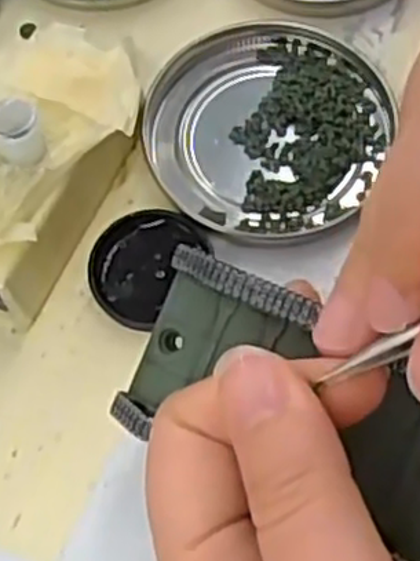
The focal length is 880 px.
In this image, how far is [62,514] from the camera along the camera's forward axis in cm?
24.1

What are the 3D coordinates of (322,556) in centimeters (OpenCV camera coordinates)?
(1.9, 4.4, 14.9)

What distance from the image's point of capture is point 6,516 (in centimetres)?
24.1

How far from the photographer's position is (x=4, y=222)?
23.8cm

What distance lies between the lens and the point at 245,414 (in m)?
0.17

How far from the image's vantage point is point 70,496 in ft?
0.80

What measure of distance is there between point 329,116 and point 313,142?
0.033 feet

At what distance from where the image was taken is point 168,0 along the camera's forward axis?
1.001 ft

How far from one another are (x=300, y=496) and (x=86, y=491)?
0.10m

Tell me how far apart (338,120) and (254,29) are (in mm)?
44

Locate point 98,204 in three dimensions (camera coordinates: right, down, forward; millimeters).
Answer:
(-34, -24, 271)

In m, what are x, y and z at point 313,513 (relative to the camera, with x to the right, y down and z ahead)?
(0.018, 0.038, 0.153)

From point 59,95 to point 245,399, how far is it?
121 millimetres

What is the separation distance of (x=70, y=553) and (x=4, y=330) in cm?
6.4

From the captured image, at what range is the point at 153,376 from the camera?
21.2 cm

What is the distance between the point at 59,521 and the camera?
0.790ft

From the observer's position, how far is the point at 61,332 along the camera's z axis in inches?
10.23

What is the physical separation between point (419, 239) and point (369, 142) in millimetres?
137
